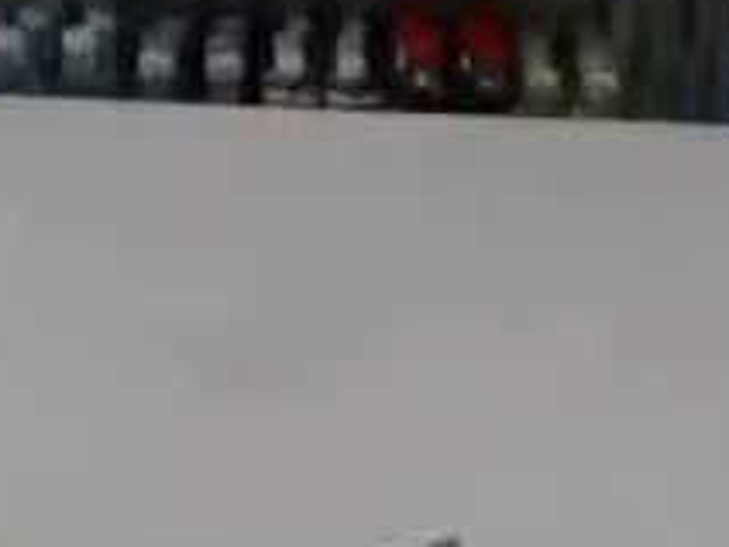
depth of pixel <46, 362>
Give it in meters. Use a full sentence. From the lens, pixel <46, 362> is about 0.393m away.
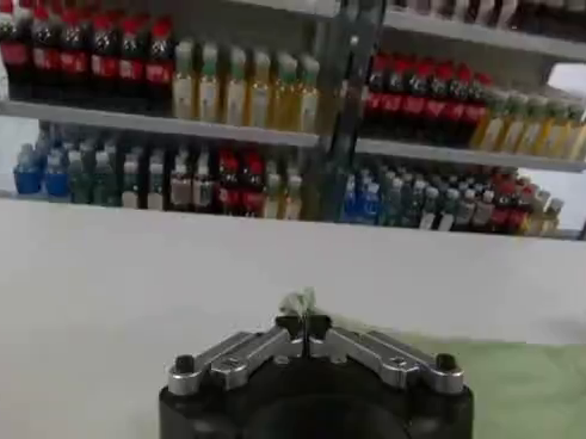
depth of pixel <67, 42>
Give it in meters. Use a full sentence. From the lens, pixel <67, 42> is about 0.981m away.
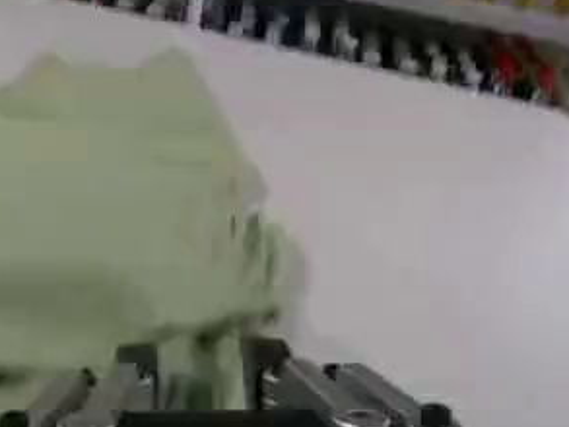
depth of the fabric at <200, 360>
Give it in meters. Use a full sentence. From the lens, the fabric at <200, 360> is about 0.296m away.
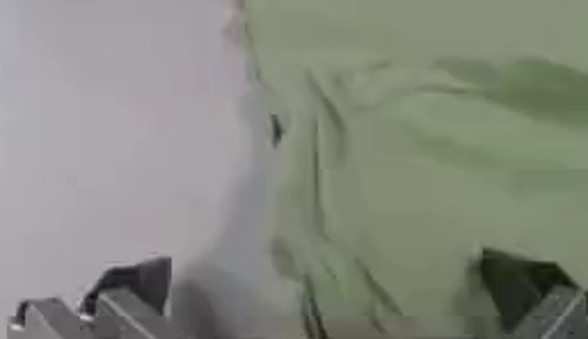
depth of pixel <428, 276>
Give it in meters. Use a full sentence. From the lens, pixel <428, 276> is about 0.239m away.
